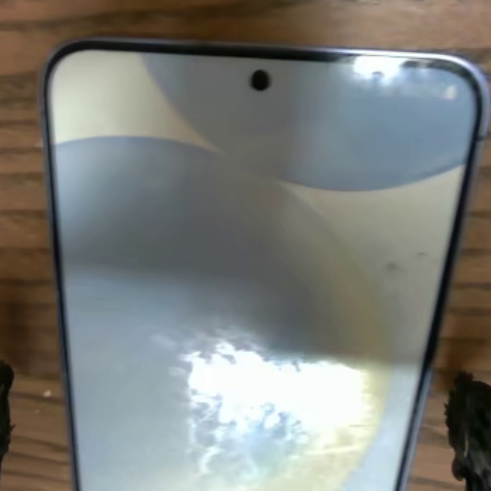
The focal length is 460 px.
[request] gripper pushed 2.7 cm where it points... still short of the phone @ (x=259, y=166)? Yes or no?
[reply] no
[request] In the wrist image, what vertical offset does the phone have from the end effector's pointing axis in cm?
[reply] 4.6 cm up
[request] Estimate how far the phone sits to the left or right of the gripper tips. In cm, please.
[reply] 0.5 cm right
